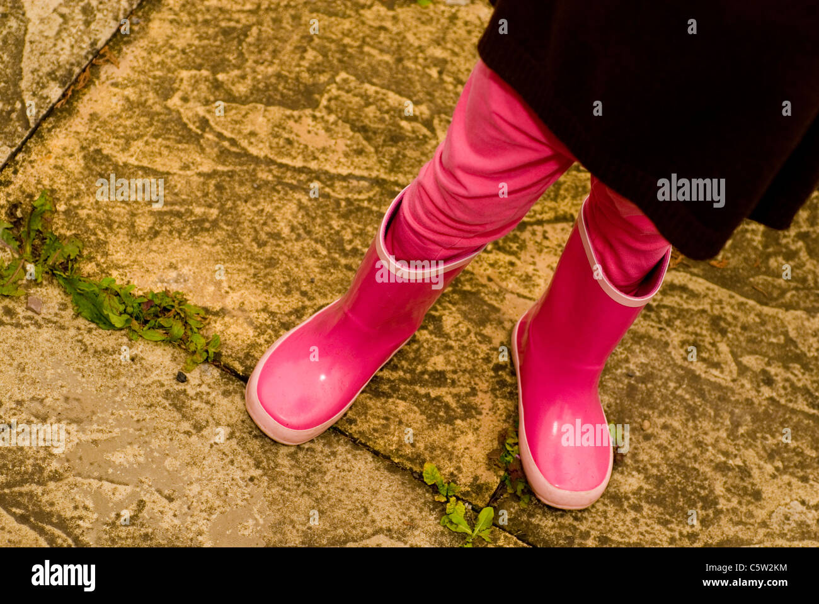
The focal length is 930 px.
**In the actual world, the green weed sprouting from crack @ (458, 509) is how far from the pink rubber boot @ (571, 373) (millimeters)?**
130 millimeters

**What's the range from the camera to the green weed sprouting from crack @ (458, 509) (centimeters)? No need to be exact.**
68 centimeters

